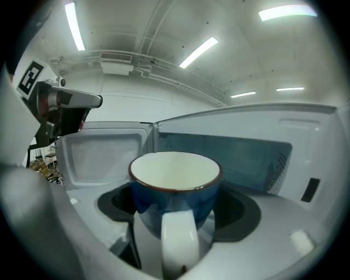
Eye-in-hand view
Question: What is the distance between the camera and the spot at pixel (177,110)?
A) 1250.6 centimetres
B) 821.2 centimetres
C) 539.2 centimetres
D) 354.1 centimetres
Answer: D)

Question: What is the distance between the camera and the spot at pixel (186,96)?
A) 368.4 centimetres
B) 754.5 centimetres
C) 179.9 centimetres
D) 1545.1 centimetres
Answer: A)

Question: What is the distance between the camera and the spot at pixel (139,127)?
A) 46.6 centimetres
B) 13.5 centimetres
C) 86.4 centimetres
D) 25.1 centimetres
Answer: D)

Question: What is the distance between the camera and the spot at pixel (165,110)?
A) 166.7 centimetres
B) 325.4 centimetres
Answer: B)

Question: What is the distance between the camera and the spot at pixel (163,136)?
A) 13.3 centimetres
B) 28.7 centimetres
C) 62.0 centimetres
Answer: B)

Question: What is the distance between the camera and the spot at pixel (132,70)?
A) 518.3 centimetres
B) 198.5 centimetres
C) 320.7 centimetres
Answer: B)

